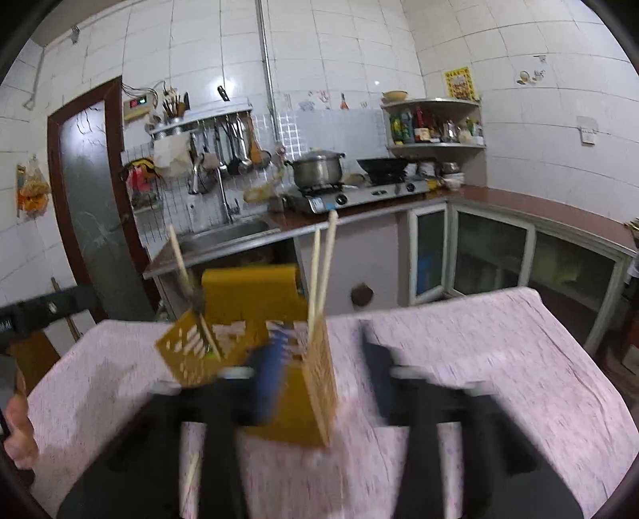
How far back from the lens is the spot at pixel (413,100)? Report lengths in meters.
1.306
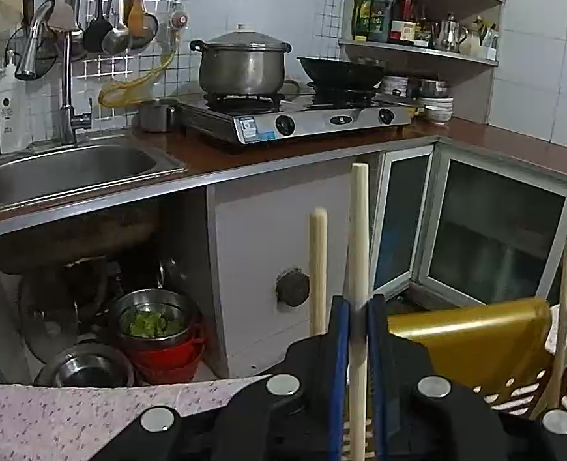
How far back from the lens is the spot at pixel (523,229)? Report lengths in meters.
1.196
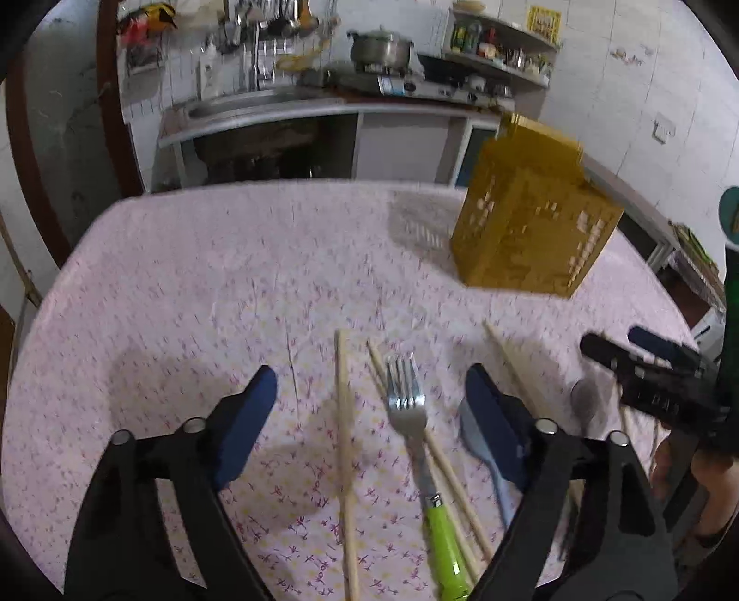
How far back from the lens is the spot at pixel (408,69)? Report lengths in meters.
1.213
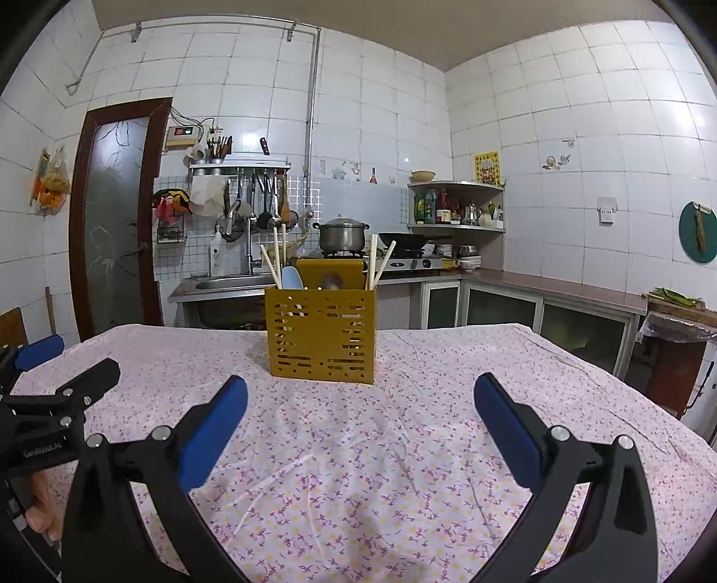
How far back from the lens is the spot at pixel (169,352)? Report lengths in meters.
0.413
